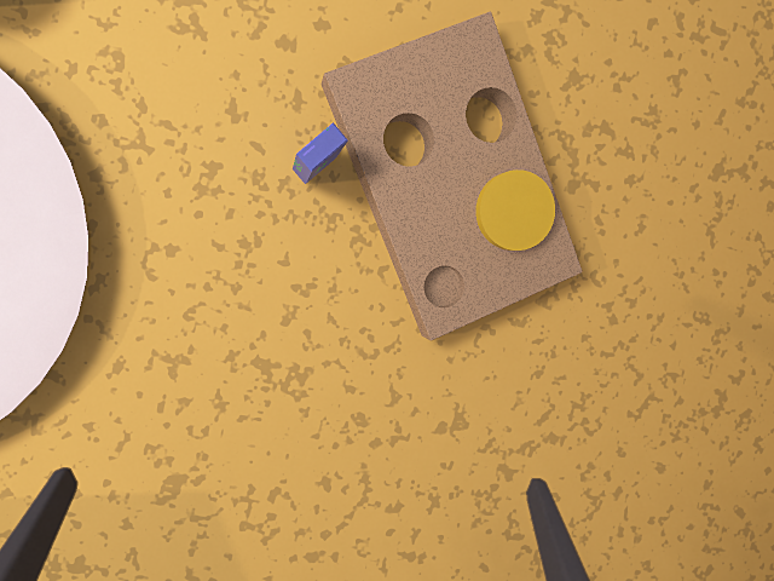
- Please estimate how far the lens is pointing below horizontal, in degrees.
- About 77 deg.
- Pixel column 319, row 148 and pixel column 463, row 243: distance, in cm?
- About 10.7 cm.
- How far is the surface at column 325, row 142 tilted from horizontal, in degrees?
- About 0 deg.
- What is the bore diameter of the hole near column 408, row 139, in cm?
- About 3.1 cm.
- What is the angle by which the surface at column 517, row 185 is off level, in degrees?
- About 0 deg.
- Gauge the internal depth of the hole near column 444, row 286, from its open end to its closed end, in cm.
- About 0.7 cm.
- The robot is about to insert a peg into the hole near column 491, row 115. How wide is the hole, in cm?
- About 3.3 cm.
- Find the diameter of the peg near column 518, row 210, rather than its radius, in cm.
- About 4.8 cm.
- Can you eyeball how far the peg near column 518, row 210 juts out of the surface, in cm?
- About 0.7 cm.
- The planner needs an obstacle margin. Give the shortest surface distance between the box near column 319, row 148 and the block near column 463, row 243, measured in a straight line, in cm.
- About 0.8 cm.
